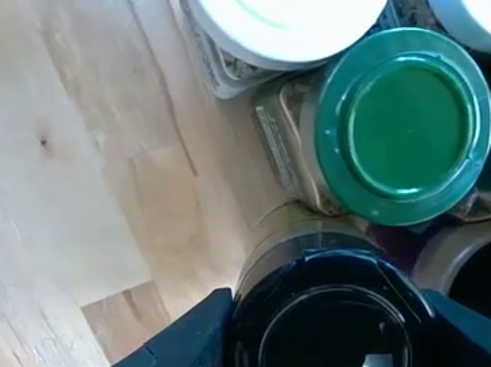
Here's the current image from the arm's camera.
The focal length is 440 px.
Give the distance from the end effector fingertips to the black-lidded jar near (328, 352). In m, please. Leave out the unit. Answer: 0.021
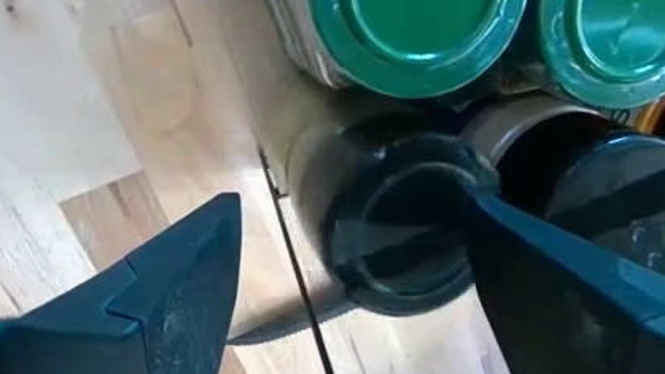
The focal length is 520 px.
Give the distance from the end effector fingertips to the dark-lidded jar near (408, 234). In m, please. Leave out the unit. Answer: 0.012
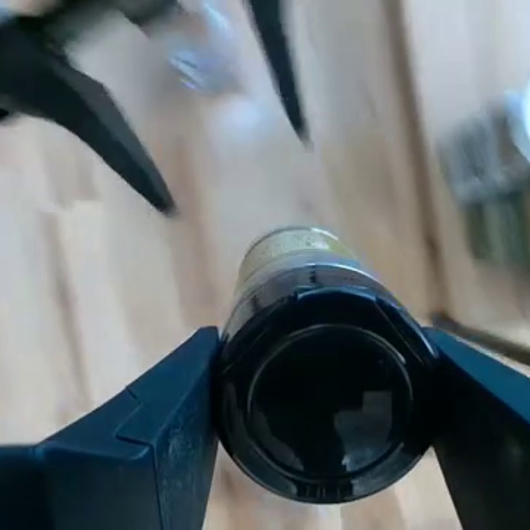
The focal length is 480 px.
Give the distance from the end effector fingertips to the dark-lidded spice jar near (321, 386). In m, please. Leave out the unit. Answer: 0.020
